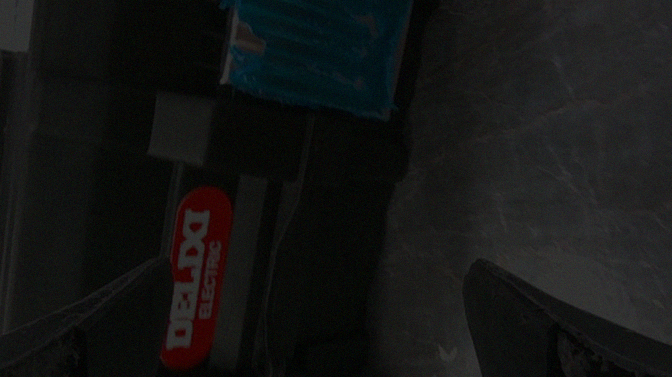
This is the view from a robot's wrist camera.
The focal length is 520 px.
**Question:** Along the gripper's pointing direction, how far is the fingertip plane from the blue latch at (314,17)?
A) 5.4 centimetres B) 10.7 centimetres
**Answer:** B

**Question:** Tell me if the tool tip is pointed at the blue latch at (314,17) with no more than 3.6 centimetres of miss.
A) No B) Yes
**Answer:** B

